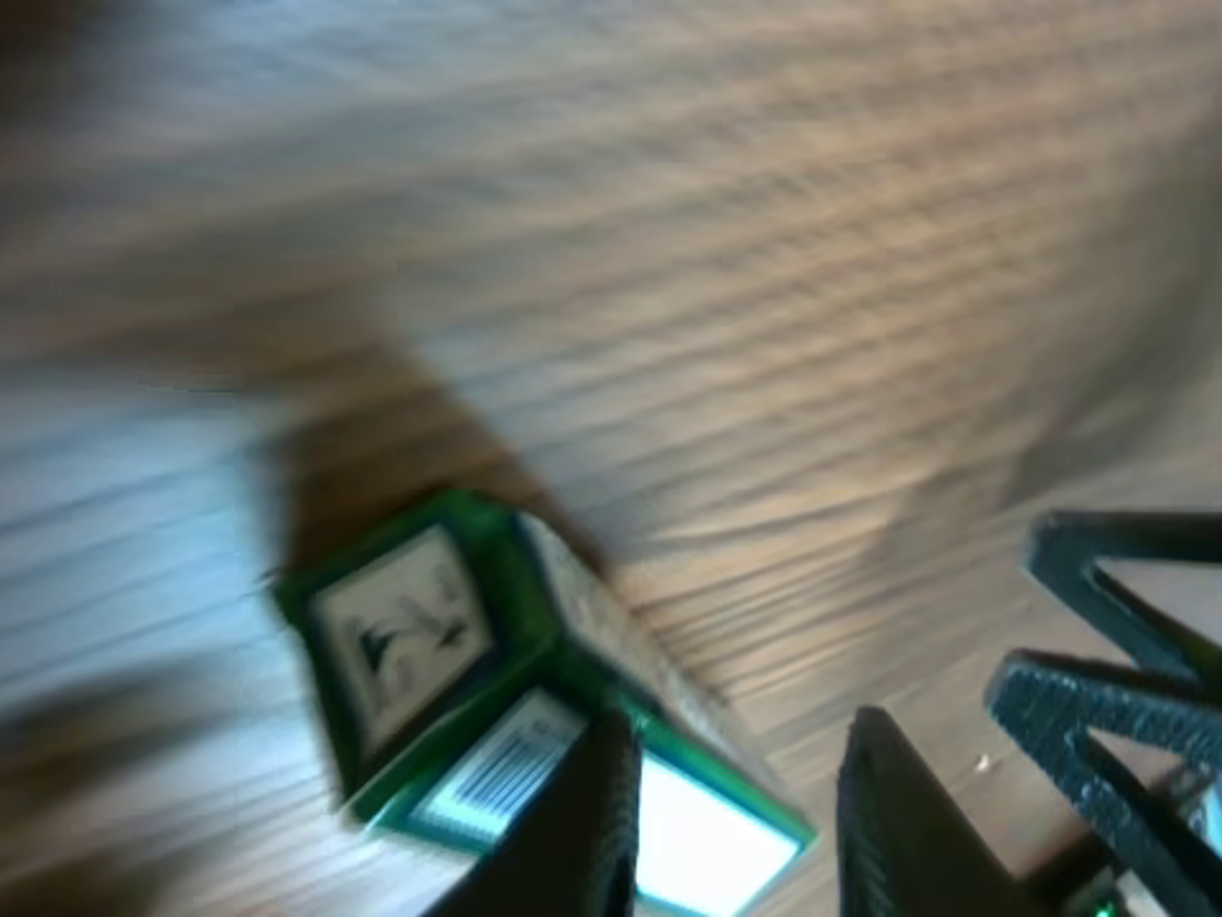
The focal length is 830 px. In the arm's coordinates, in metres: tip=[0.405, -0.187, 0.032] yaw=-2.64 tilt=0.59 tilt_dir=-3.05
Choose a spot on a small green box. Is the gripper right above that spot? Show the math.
Small green box: at (472, 638)
Going straight down, the gripper lands at: (626, 617)
Gap right in the picture ≈ -0.020 m
Gap up in the picture ≈ 0.015 m, after correcting for the viewing angle (in raw pixels, the point is below the landing spot)
Picture right, in the arm's axes = (cos(yaw), sin(yaw)) = (cos(-2.64), sin(-2.64)) = (-0.877, -0.481)
Picture up, in the arm's axes = (-sin(yaw), cos(yaw)) = (0.481, -0.877)
Move = gap right * picture right + gap up * picture up = -0.020 * (-0.877, -0.481) + 0.015 * (0.481, -0.877) = (0.025, -0.004) m
Goal = tip + move = (0.405, -0.187) + (0.025, -0.004) = (0.430, -0.191) m
Distance to move = sqrt(0.025^2 + (-0.004)^2) = 0.025 m
Lined up (within 0.02 m)? 0.025 >= 0.02, so no
